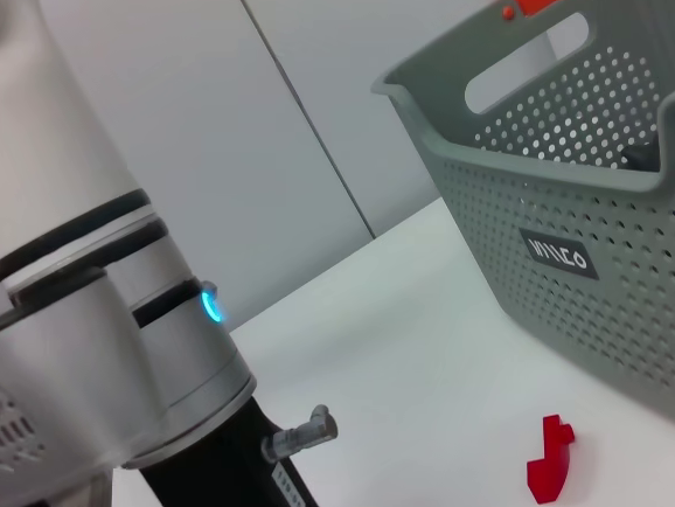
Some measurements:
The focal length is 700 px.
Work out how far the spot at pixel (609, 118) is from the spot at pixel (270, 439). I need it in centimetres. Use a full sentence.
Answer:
Taking depth into account, the spot at pixel (609, 118) and the spot at pixel (270, 439) are 38.4 cm apart.
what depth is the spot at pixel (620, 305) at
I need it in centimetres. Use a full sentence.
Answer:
From the lens, the spot at pixel (620, 305) is about 32.5 cm away.
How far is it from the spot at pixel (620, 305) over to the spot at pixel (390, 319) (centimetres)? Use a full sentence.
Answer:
The spot at pixel (390, 319) lies at a distance from the spot at pixel (620, 305) of about 29.3 cm.
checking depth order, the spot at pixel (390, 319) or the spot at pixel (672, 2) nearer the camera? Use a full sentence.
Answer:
Checking the spot at pixel (390, 319) against the spot at pixel (672, 2), the one with less depth is the spot at pixel (672, 2).
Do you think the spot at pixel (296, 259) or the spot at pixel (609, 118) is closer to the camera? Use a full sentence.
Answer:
Of the spot at pixel (609, 118) and the spot at pixel (296, 259), the one nearer the lens is the spot at pixel (609, 118).
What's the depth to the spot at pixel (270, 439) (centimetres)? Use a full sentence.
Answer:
From where the picture was taken, the spot at pixel (270, 439) is about 29.4 cm away.
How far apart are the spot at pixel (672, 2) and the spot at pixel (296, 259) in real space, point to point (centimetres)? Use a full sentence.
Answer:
The spot at pixel (672, 2) and the spot at pixel (296, 259) sit about 44.3 cm from each other.
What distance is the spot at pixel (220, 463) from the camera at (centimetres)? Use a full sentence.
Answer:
By my estimate, the spot at pixel (220, 463) is 27.6 cm from the camera.
